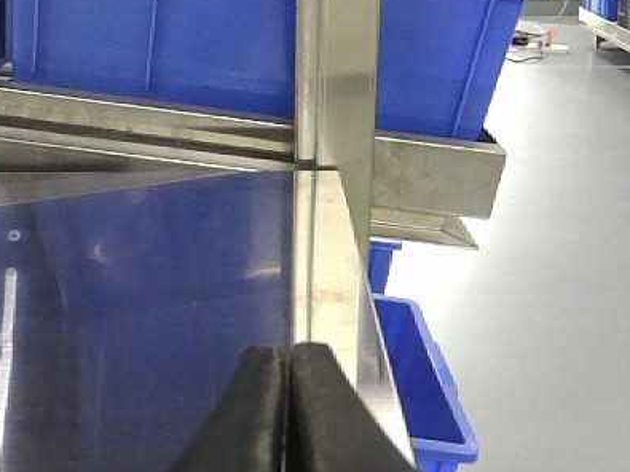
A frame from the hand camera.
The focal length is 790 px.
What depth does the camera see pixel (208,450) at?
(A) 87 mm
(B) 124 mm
(A) 87 mm
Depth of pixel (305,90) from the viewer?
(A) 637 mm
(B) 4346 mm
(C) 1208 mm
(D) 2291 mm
(A) 637 mm
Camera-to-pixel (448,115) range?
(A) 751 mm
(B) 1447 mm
(A) 751 mm
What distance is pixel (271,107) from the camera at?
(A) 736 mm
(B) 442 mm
(A) 736 mm
